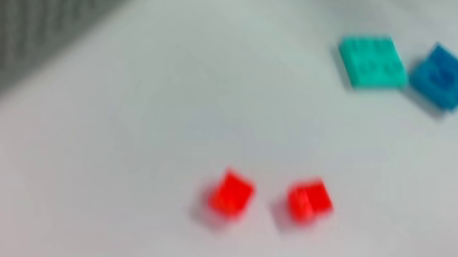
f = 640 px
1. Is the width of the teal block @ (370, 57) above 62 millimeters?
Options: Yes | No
No
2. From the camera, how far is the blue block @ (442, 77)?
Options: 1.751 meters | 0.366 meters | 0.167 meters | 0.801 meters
0.366 meters
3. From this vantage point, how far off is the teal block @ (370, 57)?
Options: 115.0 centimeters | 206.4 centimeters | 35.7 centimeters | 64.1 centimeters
35.7 centimeters
